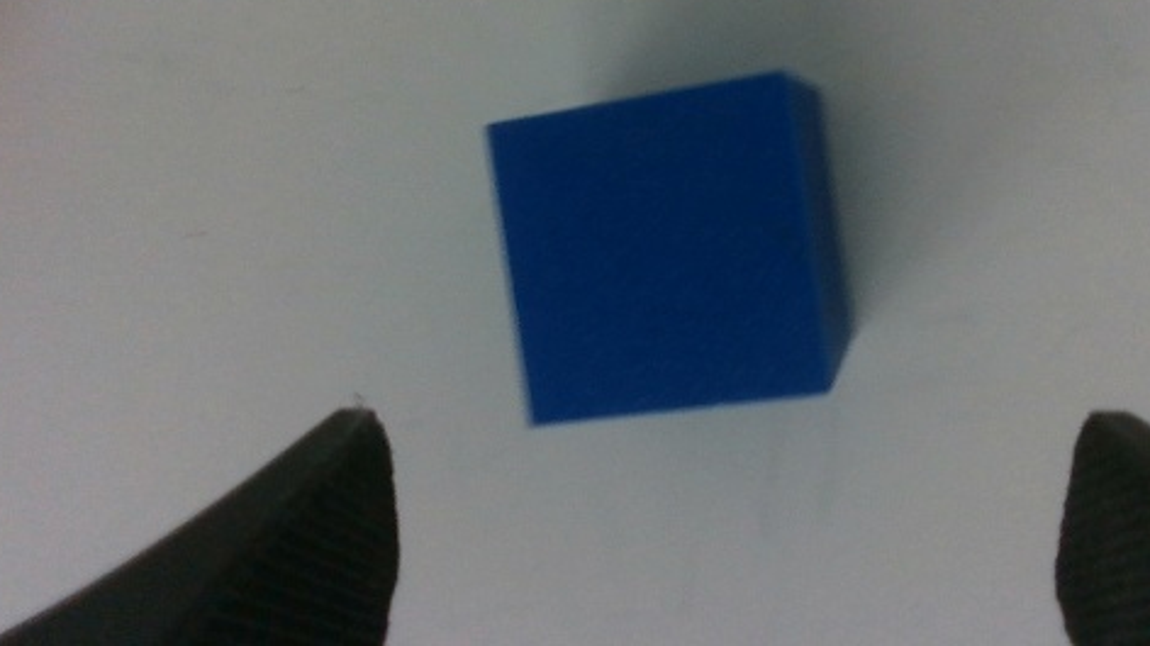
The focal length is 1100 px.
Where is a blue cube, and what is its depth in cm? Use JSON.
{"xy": [661, 186], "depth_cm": 17.9}
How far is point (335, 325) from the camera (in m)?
0.254
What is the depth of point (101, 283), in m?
0.267
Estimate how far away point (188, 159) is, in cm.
25.9
